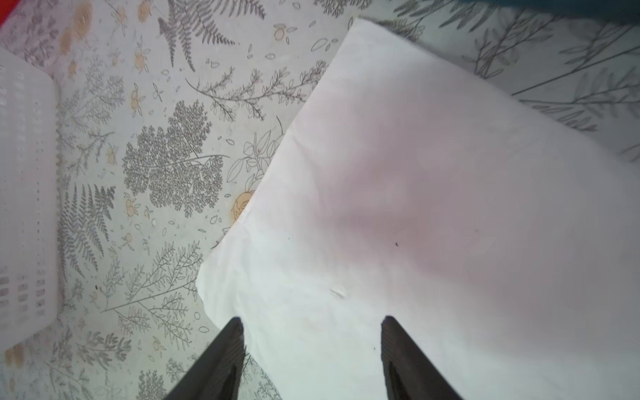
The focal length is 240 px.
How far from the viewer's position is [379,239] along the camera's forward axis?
132mm

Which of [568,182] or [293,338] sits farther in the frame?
[293,338]

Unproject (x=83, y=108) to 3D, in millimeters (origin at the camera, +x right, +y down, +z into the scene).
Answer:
(-267, -96, 256)

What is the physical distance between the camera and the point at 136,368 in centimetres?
21.6

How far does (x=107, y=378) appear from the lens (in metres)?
0.236

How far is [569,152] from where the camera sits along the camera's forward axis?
0.102 m

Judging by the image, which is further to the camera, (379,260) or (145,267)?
(145,267)

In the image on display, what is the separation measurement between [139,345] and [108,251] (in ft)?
0.307

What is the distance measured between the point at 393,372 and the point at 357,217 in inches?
2.80

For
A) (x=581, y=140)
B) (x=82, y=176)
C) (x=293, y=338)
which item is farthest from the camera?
(x=82, y=176)

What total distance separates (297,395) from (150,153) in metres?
0.217

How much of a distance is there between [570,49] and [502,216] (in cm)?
7.0

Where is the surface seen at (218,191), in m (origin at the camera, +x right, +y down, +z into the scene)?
(-0.077, -0.006, 0.178)

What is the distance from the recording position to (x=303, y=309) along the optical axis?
151 millimetres

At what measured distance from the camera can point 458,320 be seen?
0.388 feet

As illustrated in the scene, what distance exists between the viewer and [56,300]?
10.45 inches

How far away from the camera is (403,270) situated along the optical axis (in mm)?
128

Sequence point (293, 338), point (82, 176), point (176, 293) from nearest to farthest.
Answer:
point (293, 338) → point (176, 293) → point (82, 176)

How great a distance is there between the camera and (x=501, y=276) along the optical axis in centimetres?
11.1

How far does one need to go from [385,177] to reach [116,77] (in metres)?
0.283

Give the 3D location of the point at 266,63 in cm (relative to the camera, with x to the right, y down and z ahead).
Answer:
(-3.7, -8.8, 16.1)

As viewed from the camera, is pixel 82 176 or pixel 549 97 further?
pixel 82 176

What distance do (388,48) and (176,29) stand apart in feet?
0.603
